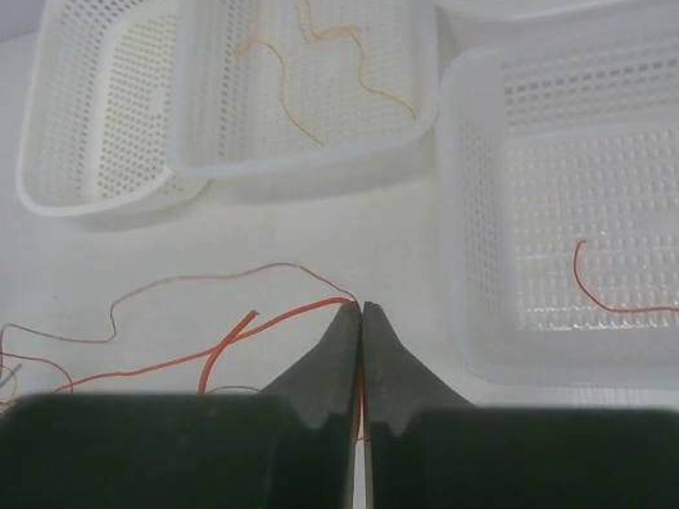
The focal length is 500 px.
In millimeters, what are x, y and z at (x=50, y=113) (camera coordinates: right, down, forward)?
(-360, -176, 637)

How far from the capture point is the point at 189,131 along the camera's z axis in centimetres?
50.5

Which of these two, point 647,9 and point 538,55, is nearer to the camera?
point 647,9

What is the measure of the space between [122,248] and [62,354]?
0.146 metres

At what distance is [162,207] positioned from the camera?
58.5 cm

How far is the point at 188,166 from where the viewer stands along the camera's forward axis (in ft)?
1.594

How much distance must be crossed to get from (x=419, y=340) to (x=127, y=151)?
44.9 centimetres

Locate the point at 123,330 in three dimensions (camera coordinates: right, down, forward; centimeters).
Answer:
(-24.9, 8.8, 58.8)

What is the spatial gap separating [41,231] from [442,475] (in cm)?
76.7

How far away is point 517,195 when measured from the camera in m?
0.457

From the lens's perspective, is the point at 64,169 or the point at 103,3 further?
the point at 103,3

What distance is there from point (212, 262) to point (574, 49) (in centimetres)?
41.2

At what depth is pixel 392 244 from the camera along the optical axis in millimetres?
495

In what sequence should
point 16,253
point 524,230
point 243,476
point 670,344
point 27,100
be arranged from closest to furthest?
point 243,476 < point 670,344 < point 524,230 < point 27,100 < point 16,253

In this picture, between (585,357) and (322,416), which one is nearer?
(322,416)

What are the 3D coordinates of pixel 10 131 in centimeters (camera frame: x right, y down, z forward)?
(-48.9, -18.4, 76.3)

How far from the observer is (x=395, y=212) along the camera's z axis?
19.77 inches

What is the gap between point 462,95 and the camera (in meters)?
0.408

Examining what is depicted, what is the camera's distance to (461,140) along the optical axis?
400 mm

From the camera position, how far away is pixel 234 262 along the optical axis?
55.7cm

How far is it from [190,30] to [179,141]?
132 millimetres

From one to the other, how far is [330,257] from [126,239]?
274mm

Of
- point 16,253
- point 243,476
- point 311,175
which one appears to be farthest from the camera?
point 16,253
